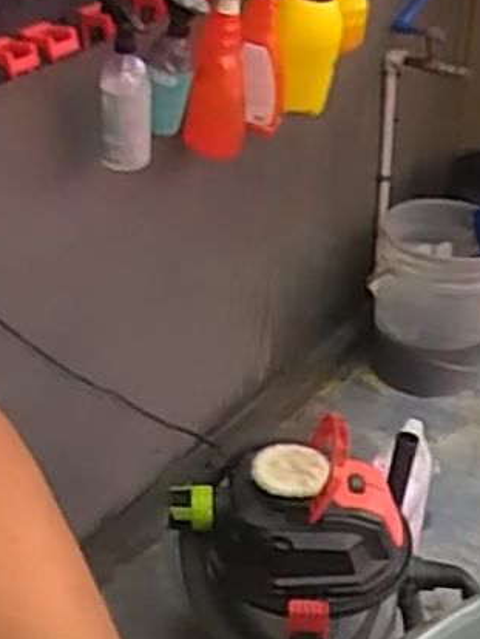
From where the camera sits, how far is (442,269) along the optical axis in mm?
2174

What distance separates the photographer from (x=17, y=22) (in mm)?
1303

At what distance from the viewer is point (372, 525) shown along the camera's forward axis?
1355mm

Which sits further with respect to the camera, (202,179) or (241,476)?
(202,179)

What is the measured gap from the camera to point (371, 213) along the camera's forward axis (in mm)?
2476

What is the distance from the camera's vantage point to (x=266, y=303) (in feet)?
7.052

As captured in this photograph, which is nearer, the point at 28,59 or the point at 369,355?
the point at 28,59

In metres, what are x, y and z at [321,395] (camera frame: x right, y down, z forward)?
(0.187, 0.177, 2.282)

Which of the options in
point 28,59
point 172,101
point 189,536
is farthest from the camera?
point 172,101

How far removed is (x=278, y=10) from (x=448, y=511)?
38.89 inches

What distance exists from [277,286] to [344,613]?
0.954m

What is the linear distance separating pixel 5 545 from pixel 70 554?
1.13 inches

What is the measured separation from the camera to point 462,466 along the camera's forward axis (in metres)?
2.063

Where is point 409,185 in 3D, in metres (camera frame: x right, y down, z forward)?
(0.422, -0.326, 2.541)

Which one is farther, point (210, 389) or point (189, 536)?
point (210, 389)

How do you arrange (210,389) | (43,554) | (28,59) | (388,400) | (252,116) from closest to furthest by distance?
(43,554) < (28,59) < (252,116) < (210,389) < (388,400)

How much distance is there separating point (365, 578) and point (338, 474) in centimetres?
15.1

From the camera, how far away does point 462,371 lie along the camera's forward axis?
231.4cm

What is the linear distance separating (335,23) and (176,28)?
346 millimetres

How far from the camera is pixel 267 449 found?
1.407 m

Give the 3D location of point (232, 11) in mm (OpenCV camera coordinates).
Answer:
(-12, -454, 1549)

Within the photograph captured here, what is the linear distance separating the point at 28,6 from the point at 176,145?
13.41 inches

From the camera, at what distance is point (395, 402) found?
2.255 m
